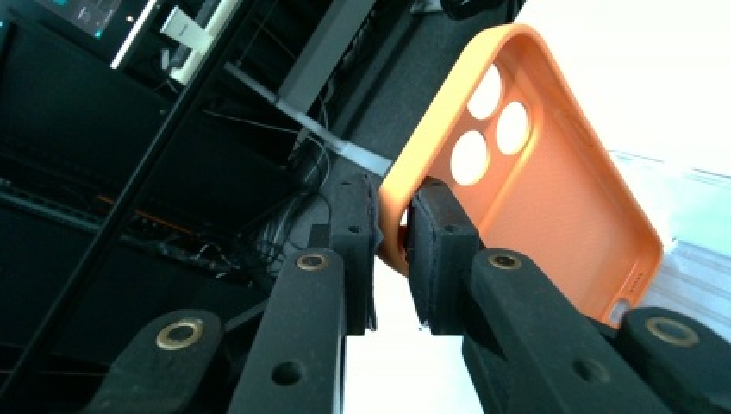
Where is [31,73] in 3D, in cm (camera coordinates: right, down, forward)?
(-97.1, -39.0, 108.2)

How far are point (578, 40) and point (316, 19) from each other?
58.10 inches

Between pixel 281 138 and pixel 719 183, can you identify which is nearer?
pixel 719 183

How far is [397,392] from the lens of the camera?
0.25 m

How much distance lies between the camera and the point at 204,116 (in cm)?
148.8

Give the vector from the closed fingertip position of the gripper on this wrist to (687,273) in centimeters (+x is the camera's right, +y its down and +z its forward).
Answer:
(13.8, 2.8, 5.9)

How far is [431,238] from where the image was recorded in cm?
8.1

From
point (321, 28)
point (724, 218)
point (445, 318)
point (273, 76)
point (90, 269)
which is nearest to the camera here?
point (445, 318)

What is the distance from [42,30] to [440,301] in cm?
140.1

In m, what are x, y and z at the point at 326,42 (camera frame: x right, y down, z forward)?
(-0.151, -0.647, 1.464)

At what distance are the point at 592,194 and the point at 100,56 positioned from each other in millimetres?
1405

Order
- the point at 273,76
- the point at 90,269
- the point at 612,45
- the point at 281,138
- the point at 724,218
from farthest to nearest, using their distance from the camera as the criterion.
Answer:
the point at 281,138 → the point at 273,76 → the point at 90,269 → the point at 612,45 → the point at 724,218

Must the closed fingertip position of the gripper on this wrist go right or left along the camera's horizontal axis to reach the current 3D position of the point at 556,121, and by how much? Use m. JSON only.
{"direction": "right", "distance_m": 0.051}

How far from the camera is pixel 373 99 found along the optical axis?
1.66 meters

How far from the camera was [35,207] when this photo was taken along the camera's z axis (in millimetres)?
1257

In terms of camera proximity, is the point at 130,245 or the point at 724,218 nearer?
the point at 724,218

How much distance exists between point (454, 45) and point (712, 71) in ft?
4.38

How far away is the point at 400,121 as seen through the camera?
4.756 ft

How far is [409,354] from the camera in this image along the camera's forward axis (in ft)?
0.86

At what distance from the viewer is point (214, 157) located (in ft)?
4.74

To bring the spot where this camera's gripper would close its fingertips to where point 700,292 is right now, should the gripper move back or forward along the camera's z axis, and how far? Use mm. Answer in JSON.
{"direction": "forward", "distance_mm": 53}

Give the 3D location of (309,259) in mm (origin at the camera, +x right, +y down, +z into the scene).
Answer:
(-12, 11, 78)

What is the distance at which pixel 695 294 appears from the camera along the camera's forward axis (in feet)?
0.54

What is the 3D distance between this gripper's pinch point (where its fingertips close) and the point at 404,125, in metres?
1.36

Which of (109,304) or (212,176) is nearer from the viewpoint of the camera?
(109,304)

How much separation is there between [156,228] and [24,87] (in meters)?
0.65

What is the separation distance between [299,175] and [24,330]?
1.15 meters
